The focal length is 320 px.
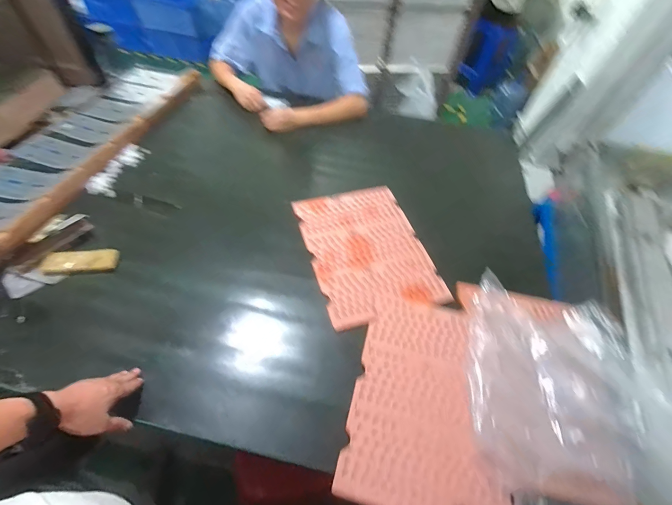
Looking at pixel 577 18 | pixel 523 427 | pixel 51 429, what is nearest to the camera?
pixel 51 429

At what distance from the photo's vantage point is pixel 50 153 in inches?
34.98

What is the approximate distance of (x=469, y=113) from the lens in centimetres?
225.6

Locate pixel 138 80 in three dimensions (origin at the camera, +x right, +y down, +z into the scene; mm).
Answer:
(-724, -631, 1167)

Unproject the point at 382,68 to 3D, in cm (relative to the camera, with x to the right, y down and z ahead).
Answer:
(29.5, -115.2, 199.9)

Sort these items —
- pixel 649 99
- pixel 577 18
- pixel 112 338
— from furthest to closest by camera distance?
pixel 577 18 > pixel 649 99 > pixel 112 338

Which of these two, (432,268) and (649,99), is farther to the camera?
(649,99)

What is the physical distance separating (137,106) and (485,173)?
1.193 m

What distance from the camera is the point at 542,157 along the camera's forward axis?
5.969 ft

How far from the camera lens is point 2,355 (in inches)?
22.51

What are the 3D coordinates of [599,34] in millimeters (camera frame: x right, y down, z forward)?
(1258, -1038, 1521)

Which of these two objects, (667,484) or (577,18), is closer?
(667,484)

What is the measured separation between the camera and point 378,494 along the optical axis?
1.633 ft

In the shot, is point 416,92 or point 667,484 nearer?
point 667,484

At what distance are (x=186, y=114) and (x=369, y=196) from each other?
0.663 meters

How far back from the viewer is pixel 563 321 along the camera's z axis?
70.4 centimetres

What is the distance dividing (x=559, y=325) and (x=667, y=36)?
140.9 cm

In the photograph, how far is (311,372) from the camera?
24.44 inches

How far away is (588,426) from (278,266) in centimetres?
66.1

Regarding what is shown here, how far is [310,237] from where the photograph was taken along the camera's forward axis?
0.801 metres

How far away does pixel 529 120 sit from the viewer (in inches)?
76.78

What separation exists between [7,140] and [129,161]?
17.12 inches

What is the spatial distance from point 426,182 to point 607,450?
34.96 inches
